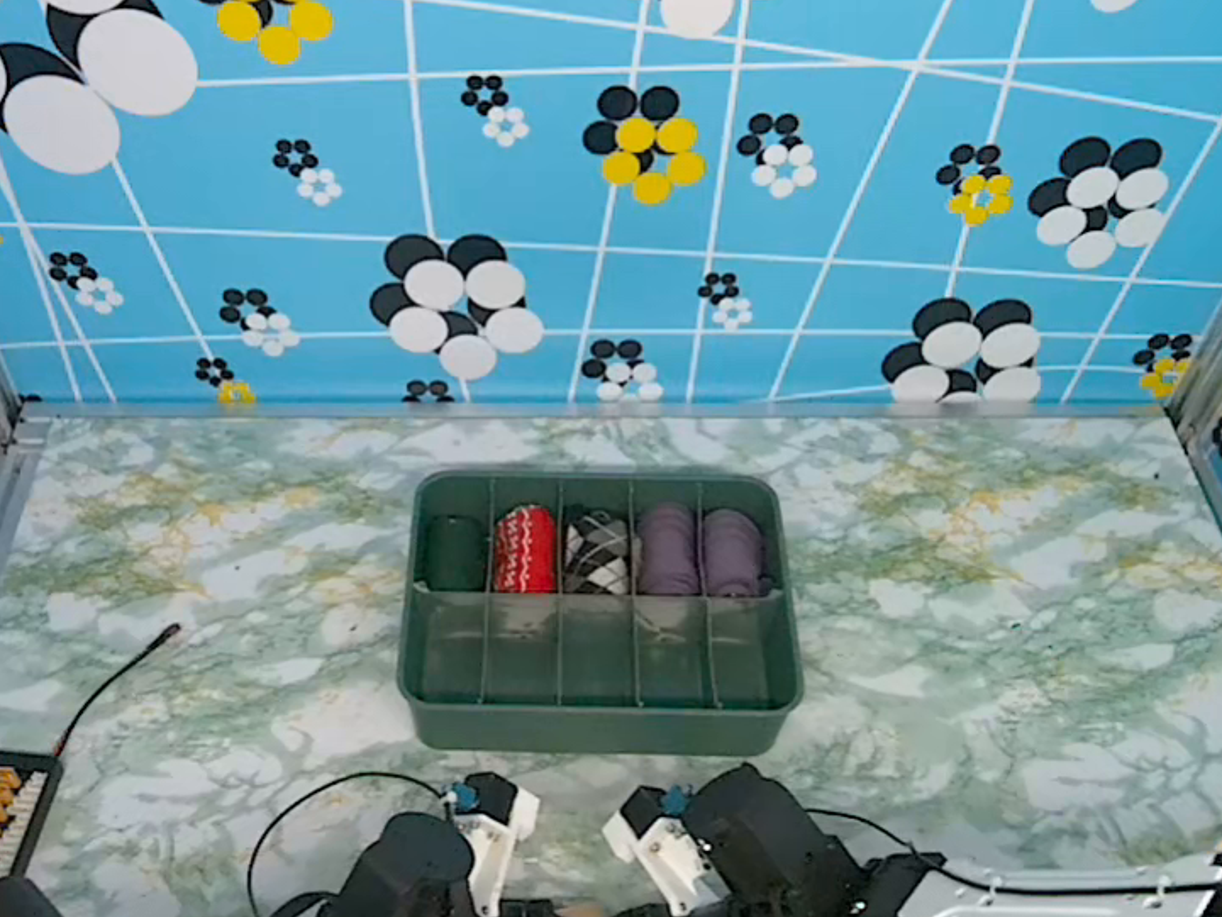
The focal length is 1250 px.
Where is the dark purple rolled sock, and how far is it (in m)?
(731, 538), 1.046 m
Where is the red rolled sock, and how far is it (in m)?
(527, 538), 1.049 m
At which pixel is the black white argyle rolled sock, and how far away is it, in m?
(595, 541), 1.044 m
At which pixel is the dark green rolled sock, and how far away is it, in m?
(456, 548), 1.050 m
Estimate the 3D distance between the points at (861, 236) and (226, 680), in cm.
68.0
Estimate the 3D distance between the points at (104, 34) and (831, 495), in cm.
73.0
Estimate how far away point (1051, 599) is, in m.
1.087
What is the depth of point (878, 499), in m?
1.157
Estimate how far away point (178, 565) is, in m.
1.111
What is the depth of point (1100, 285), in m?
1.132
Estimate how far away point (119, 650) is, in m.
1.054
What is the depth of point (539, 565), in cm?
103.4
